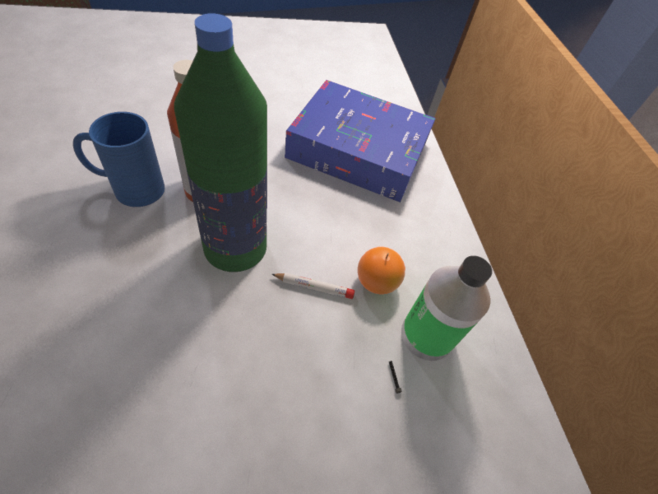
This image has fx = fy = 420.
How far apart, point to point, are the marker seen at column 315, row 285 and the mug seen at column 124, row 161 (mm)? Answer in a sentence.
The direct distance between the marker seen at column 315, row 285 and the mug seen at column 124, row 161 works out to 294 millimetres.

what's the real distance the surface at column 0, row 450 to the bottle seen at column 447, row 309
In mm, please. Answer in a sentence.
The straight-line distance between the surface at column 0, row 450 and the bottle seen at column 447, row 309 is 470 millimetres.

Quick one: the mug seen at column 124, row 161 nearer the lens than the bottle seen at column 447, row 309?
No

Which object has the greater depth, the surface at column 11, row 282 or the surface at column 404, row 159? Answer in a sentence.
In this photo, of the surface at column 11, row 282 and the surface at column 404, row 159, the more distant one is the surface at column 404, row 159.

